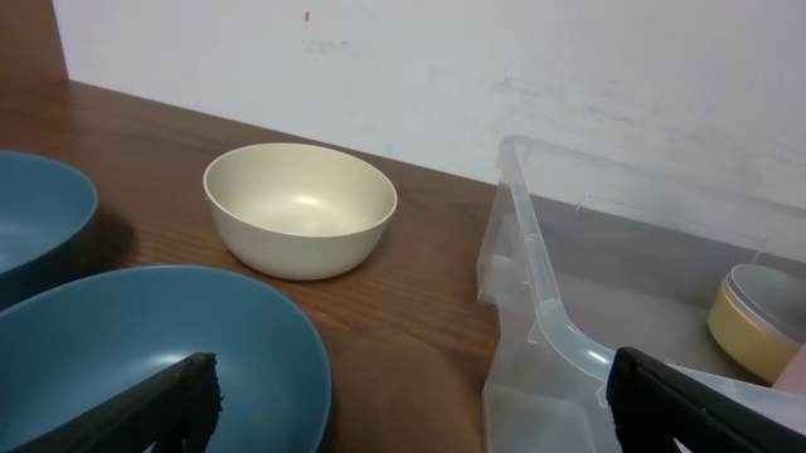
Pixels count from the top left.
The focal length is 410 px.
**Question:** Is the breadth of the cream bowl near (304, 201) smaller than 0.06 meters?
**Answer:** No.

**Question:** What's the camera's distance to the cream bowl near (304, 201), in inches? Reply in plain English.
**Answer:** The cream bowl near (304, 201) is at a depth of 17.2 inches.

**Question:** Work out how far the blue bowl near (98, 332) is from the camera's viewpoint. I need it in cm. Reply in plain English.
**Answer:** Seen from the camera, the blue bowl near (98, 332) lies at a depth of 24.1 centimeters.

